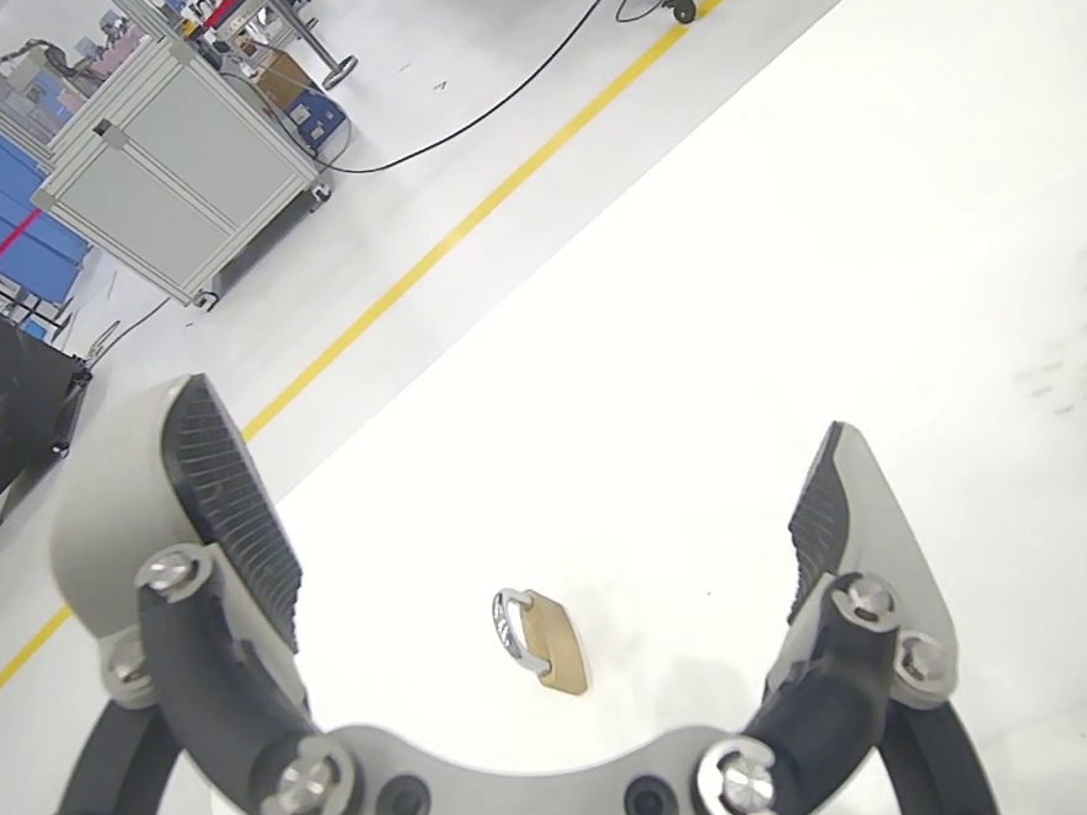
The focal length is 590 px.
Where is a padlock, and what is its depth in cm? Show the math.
Position in the image: (542, 638)
Endpoints: (516, 590), (568, 695)
Size in the image = sqrt((568 - 516)**2 + (695 - 590)**2) = 117 px
Real size ~ 5.3 cm
Distance = focal length * real size / size in the image = 590 * 5.3 / 117 = 26.7 cm
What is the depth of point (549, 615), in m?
0.284
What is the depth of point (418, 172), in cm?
234.9
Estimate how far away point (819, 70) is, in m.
0.401
